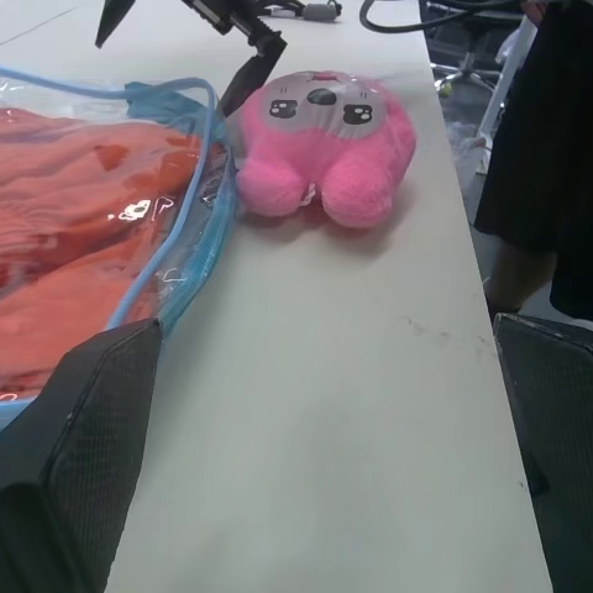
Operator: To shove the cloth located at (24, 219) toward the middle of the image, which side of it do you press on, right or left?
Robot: left
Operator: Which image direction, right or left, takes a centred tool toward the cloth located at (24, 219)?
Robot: left
